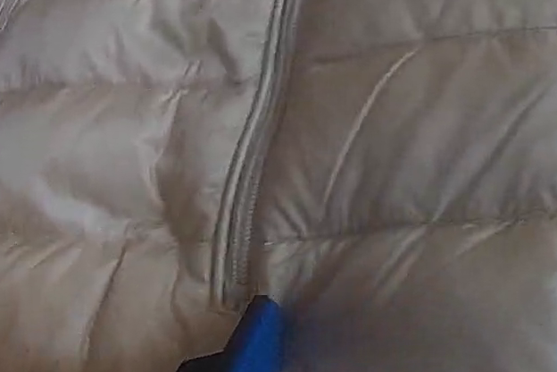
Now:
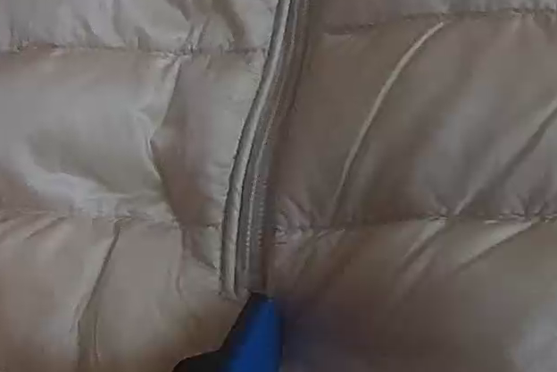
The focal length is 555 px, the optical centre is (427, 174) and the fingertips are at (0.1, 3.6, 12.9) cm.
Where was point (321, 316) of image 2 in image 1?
[313, 320]
